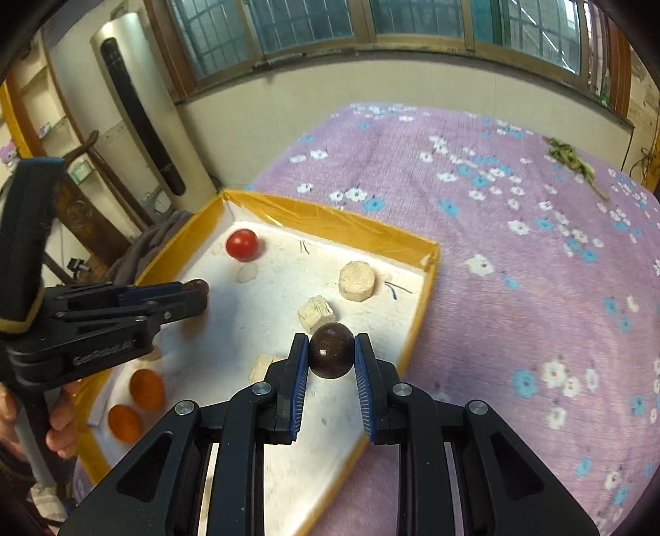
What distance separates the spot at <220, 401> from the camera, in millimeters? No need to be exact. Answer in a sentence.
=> From where the picture was taken, the spot at <220, 401> is about 162 millimetres away.
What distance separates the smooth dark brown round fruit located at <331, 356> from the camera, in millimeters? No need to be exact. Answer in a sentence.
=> From where the picture was taken, the smooth dark brown round fruit located at <331, 356> is about 111 millimetres away.
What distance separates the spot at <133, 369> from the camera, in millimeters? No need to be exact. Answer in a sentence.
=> From where the picture was taken, the spot at <133, 369> is about 182 millimetres away.
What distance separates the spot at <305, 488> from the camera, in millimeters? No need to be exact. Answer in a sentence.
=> From where the picture was taken, the spot at <305, 488> is about 120 millimetres away.
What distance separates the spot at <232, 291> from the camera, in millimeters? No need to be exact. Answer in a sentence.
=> From where the picture was taken, the spot at <232, 291> is about 219 millimetres away.
